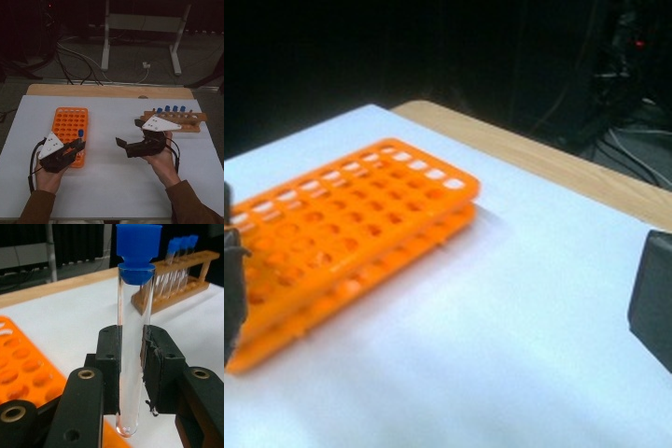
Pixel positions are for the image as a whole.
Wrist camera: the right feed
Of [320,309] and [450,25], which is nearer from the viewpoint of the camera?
[320,309]

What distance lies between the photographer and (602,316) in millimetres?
303

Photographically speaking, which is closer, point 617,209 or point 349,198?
point 349,198

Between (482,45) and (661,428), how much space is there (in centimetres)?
142.9

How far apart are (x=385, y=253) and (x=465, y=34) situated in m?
1.373

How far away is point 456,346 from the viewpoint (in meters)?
0.279

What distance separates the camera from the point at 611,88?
175.1 centimetres

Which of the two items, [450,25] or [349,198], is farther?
[450,25]

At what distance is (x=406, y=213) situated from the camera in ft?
1.026

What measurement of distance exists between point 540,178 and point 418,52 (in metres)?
1.268

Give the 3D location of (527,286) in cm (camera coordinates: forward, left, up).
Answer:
(32.3, -6.0, -4.8)

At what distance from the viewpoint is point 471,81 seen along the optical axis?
156.2 cm

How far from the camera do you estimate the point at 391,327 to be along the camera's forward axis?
0.288 metres

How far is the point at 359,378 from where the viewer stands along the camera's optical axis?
256mm

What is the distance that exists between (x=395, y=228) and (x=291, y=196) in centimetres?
10.0

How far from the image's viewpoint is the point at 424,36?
148.6cm

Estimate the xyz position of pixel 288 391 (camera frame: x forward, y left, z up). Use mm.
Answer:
(246, 101, -106)
